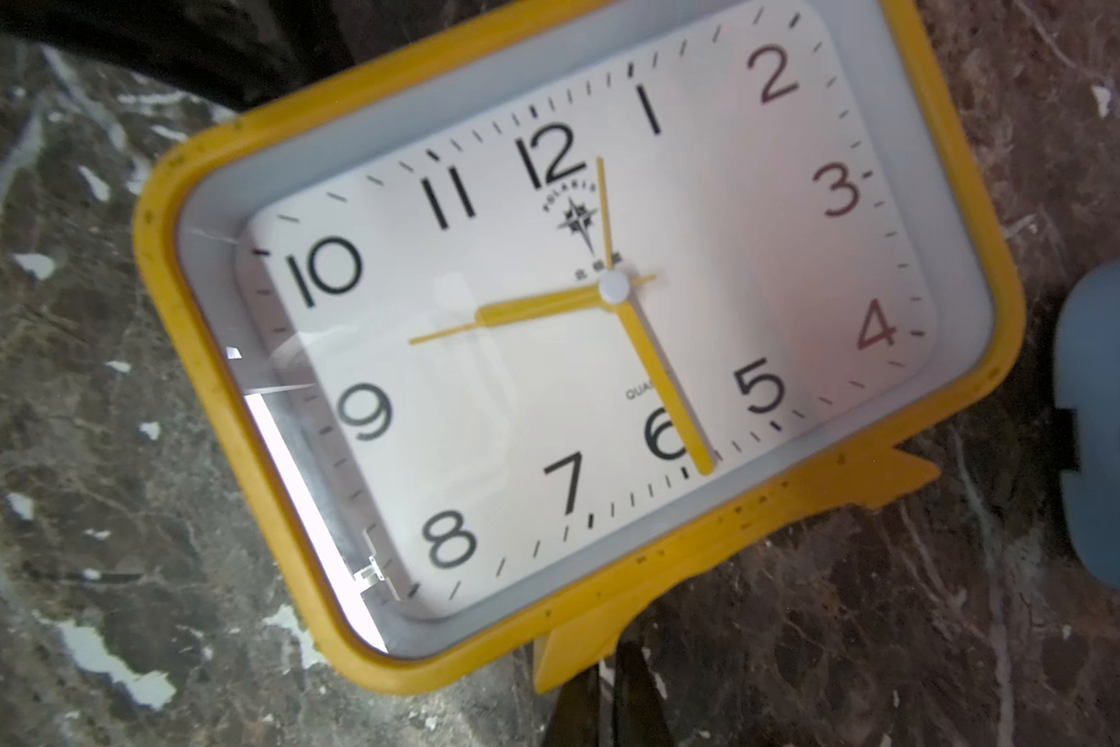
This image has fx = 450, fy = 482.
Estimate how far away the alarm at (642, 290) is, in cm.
8.4
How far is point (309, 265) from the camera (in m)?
0.087
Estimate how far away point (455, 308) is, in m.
0.089
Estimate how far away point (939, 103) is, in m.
0.089
